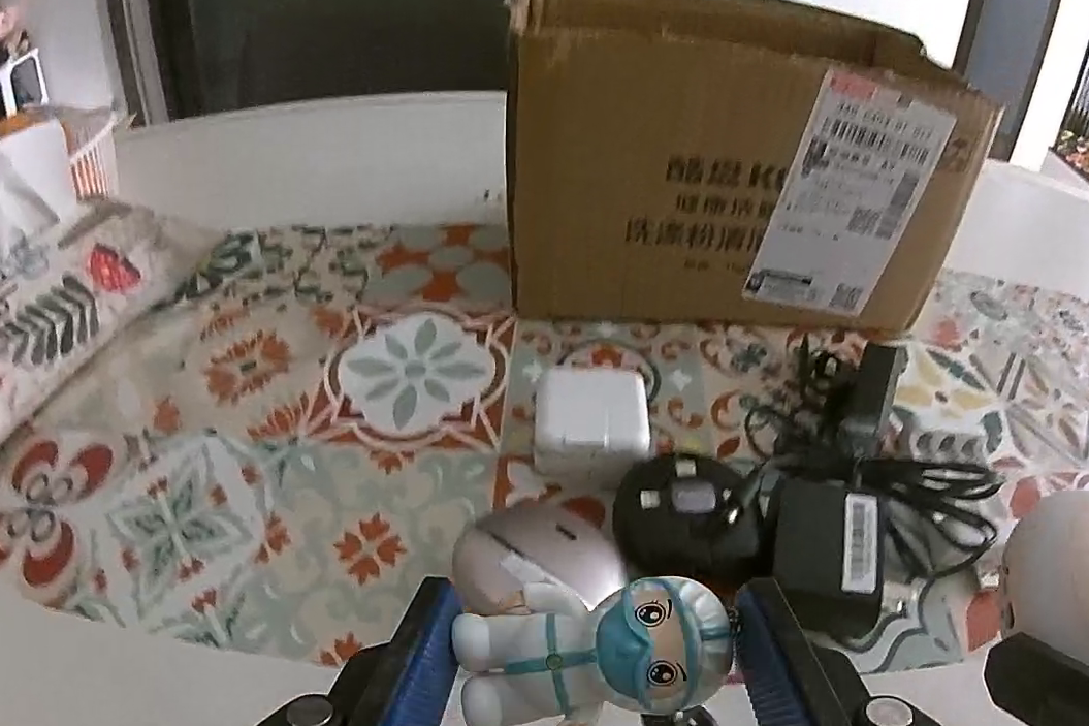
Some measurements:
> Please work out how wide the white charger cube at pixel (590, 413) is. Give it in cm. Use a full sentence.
From the image, the width of the white charger cube at pixel (590, 413) is estimated at 4.5 cm.
